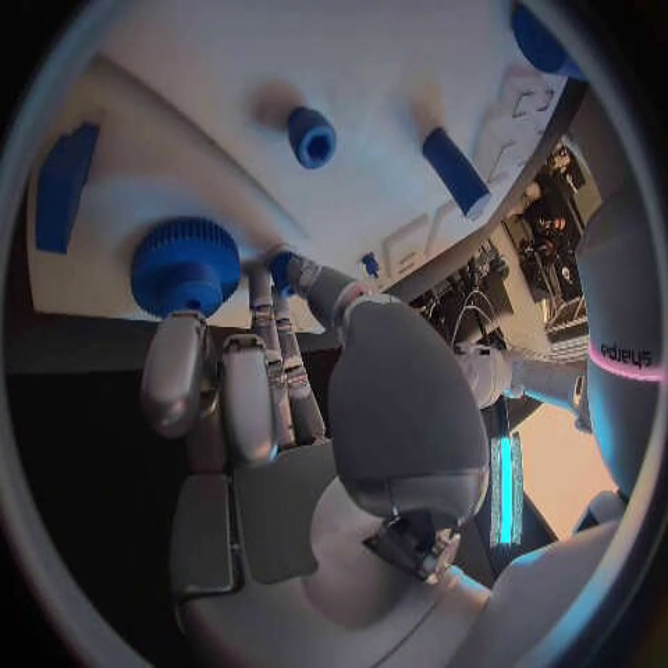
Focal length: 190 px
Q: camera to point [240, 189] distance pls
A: 7.4 centimetres
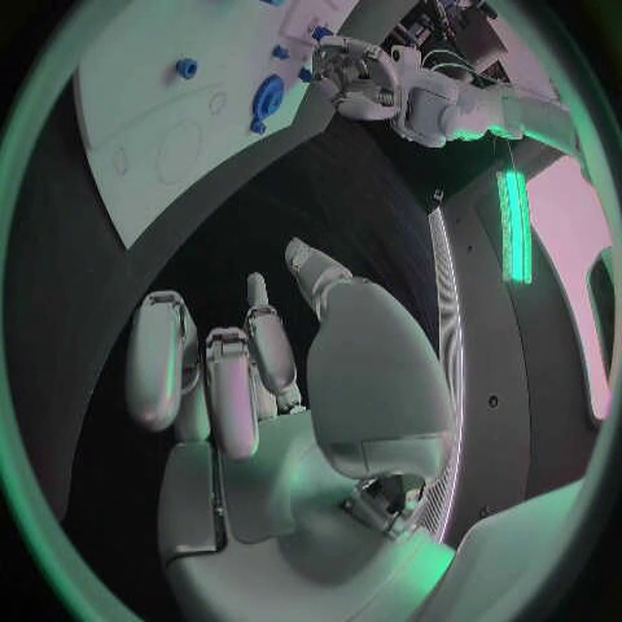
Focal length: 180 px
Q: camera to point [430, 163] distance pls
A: 189.6 centimetres
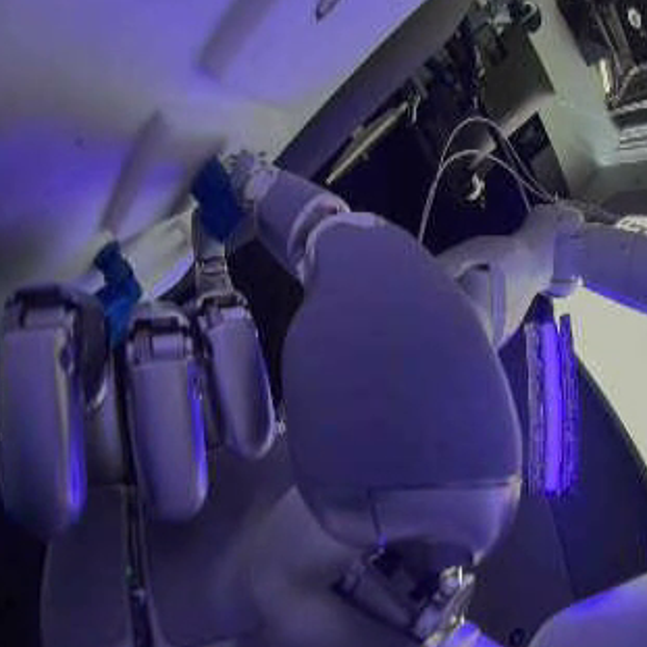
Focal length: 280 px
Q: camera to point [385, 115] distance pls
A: 129.9 centimetres
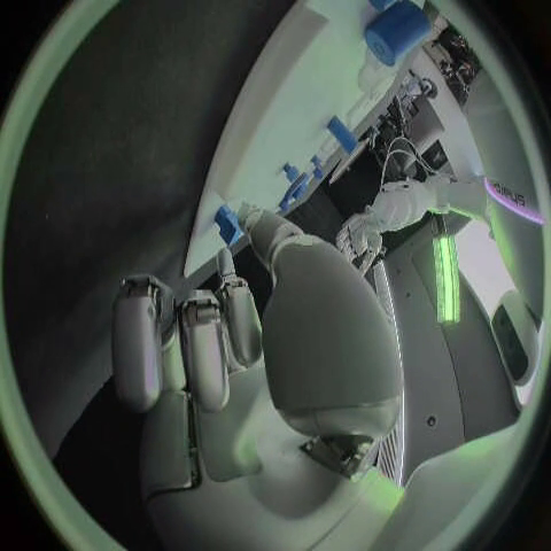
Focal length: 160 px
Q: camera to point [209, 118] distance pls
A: 6.4 centimetres
